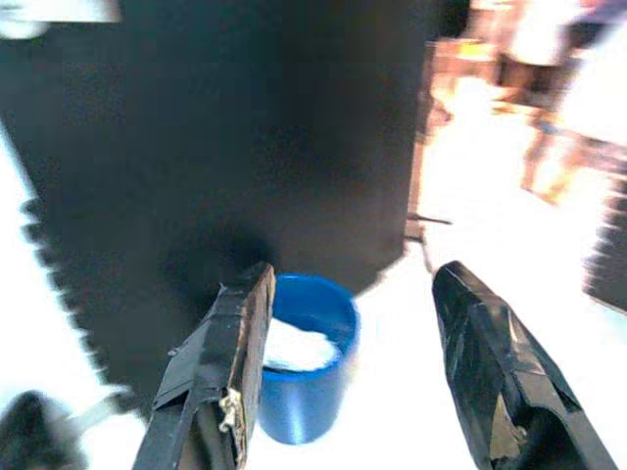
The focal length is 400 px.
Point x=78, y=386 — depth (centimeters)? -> Estimated at 85.6 cm.
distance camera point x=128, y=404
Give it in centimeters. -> The depth is 87.0 cm.
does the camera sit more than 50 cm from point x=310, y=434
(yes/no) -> Yes.
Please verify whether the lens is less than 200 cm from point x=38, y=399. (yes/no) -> Yes.
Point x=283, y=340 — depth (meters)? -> Somewhere near 0.842 m.
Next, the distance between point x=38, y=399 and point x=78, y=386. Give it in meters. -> Close to 0.075 m.
